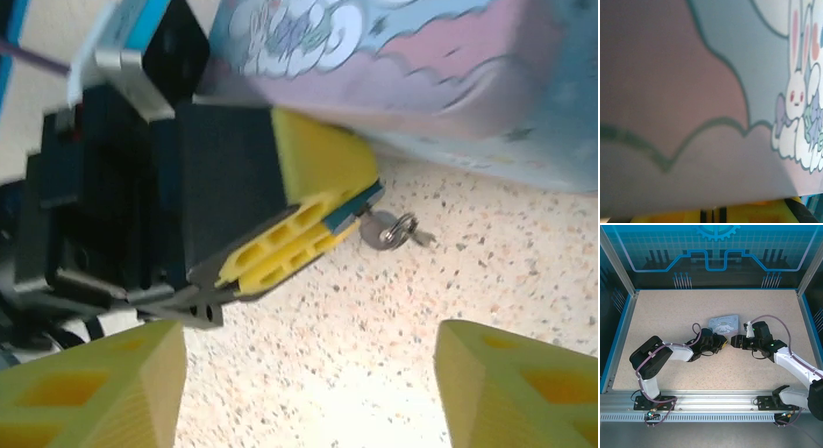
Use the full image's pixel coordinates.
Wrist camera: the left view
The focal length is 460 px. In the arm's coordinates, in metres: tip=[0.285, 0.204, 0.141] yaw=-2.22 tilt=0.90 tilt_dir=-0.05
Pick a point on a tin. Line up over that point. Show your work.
Tin: at (453, 41)
Going straight down, the gripper lands at: (486, 312)
Error right in the picture ≈ 0.032 m (as if seen from straight overhead; perspective puts the point's pixel left of the landing spot)
Error up in the picture ≈ 0.061 m
Picture right, in the arm's axes = (cos(yaw), sin(yaw)) = (cos(-2.22), sin(-2.22)) = (-0.605, -0.797)
Picture up, in the arm's axes = (-sin(yaw), cos(yaw)) = (0.797, -0.605)
Move = error right × picture right + error up × picture up = 0.032 × (-0.605, -0.797) + 0.061 × (0.797, -0.605) = (0.029, -0.062) m
Target = tip + move = (0.285, 0.204) + (0.029, -0.062) = (0.314, 0.142) m
Distance to move = √(0.029² + (-0.062)²) = 0.068 m
Lined up before the move (within 0.02 m)? 0.068 ≥ 0.02, so no
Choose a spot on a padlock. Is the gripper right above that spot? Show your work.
Padlock: at (377, 228)
Going straight down, the gripper lands at: (486, 312)
Error right in the picture ≈ -0.016 m
Error up in the picture ≈ 0.031 m
Picture right, in the arm's axes = (cos(yaw), sin(yaw)) = (cos(-2.22), sin(-2.22)) = (-0.605, -0.797)
Picture up, in the arm's axes = (-sin(yaw), cos(yaw)) = (0.797, -0.605)
Move = error right × picture right + error up × picture up = -0.016 × (-0.605, -0.797) + 0.031 × (0.797, -0.605) = (0.034, -0.006) m
Target = tip + move = (0.285, 0.204) + (0.034, -0.006) = (0.319, 0.198) m
Distance to move = √(0.034² + (-0.006)²) = 0.035 m
Lined up (within 0.02 m)? 0.035 ≥ 0.02, so no
